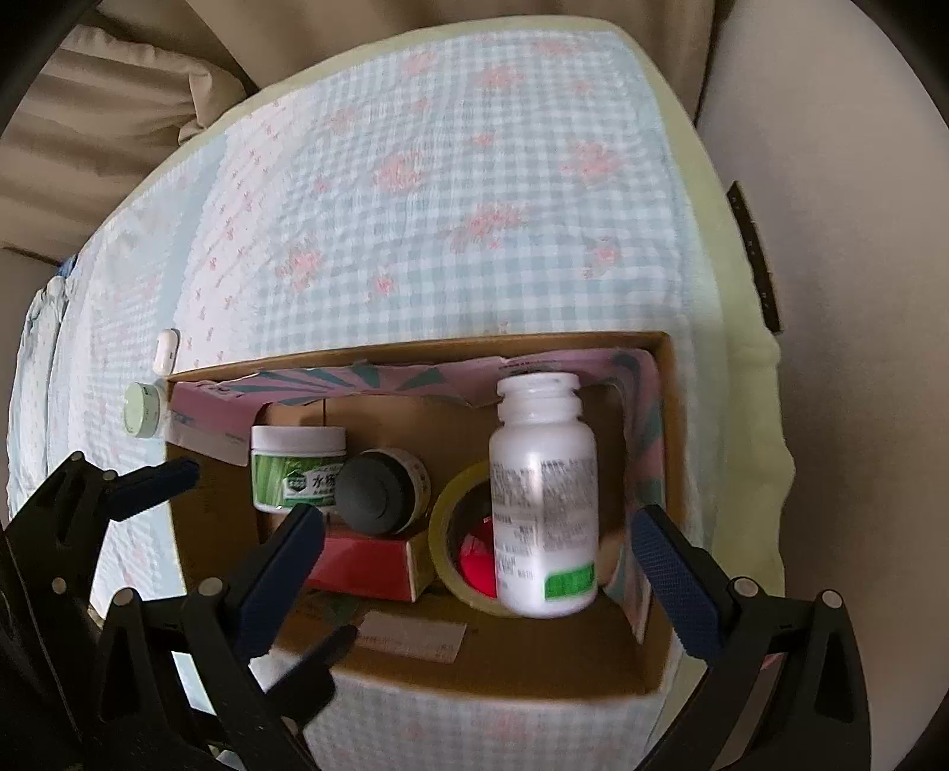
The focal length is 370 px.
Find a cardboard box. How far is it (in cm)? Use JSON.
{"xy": [585, 657], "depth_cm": 13.6}
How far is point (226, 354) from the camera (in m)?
0.284
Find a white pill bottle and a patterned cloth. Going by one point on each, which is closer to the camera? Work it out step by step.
White pill bottle: pixel (545, 509), depth: about 13.0 cm
Patterned cloth: pixel (489, 183), depth: about 23.5 cm
Depths: 13.0 < 23.5
Answer: white pill bottle
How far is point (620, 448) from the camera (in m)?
0.199
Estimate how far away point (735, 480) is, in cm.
19.4
